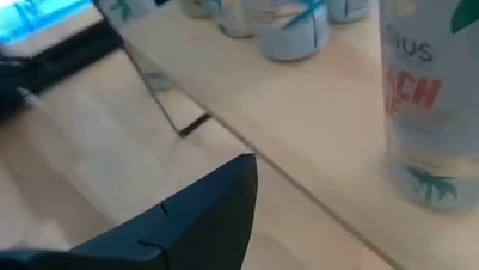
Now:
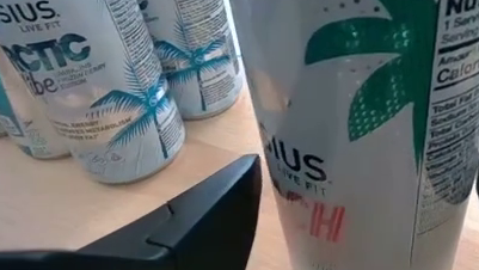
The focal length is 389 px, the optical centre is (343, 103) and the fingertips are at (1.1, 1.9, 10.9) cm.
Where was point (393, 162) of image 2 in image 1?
[476, 49]
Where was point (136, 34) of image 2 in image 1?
out of view
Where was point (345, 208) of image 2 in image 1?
[441, 81]
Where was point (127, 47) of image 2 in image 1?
out of view
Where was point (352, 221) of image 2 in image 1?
[444, 92]
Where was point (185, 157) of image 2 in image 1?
[328, 49]
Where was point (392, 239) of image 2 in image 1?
[469, 103]
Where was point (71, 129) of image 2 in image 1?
[257, 15]
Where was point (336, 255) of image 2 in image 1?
[428, 118]
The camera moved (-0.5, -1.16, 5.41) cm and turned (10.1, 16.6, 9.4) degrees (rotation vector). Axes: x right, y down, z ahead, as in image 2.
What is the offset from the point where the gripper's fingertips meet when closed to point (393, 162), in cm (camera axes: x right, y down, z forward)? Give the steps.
In image 1: (476, 49)
Lens distortion: small
With the camera's turn undone = (476, 49) rotated by (-10.1, -16.6, -9.4) degrees = (354, 108)
Parallax in y = 108 - 162 = -54 px
Pixels from centre = 108 - 103 = 5 px
Depth = (focal length * move down - pixels from centre * move ahead) / parallax = (389 * (-1.16) - 5 * 5.41) / (-54) = (-451.24 - 27.05) / (-54) = -478.29 / (-54) = 8.9 cm
Right of the camera = (x - centre x) * depth / focal length = (393 - 343) * 8.9 / 389 = 1.1 cm
Down from the camera = (y - centre y) * depth / focal length = (162 - 103) * 8.9 / 389 = 1.3 cm
Offset = (right, down, depth) - fingertips = (1.1, 1.3, 8.9) - (1.1, 1.9, 10.9) = (0.0, -0.6, -2.0) cm
If I closed now, would that point be between the fingertips? maybe
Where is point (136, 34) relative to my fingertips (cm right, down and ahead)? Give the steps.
In image 1: out of view, so can't triangulate
Depth by eye ~ 17.9 cm
Right of the camera = (x - centre x) * depth / focal length = (136 - 343) * 17.9 / 389 = -9.5 cm
Down from the camera = (y - centre y) * depth / focal length = (34 - 103) * 17.9 / 389 = -3.2 cm
Offset = (right, down, depth) - fingertips = (-9.5, -3.2, 17.9) - (1.1, 1.9, 10.9) = (-10.6, -5.1, 7.0) cm
If I closed now, would that point be between the fingertips? no
